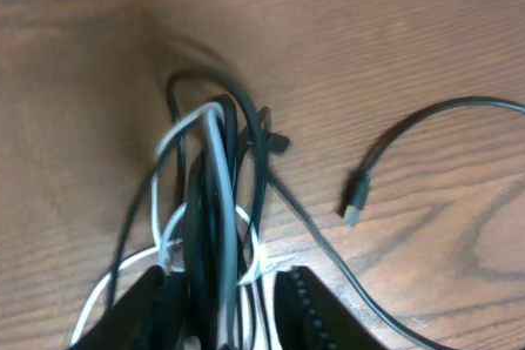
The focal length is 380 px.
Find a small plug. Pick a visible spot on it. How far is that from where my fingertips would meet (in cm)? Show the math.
Where the fingertips would meet: pixel (226, 288), depth ≈ 9.5 cm
Small plug: pixel (357, 192), depth ≈ 25.2 cm
Ahead = object depth − fingertip depth = 25.2 − 9.5 = 15.7 cm
Right of the fingertips ≈ 8.5 cm
Down from the fingertips ≈ -0.8 cm
Total distance = √(ahead² + right² + down²) = √(15.7² + 8.5² + (-0.8)²) = 17.9 cm
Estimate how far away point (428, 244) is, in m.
0.259
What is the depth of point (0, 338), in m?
0.229
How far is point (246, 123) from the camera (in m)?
0.252
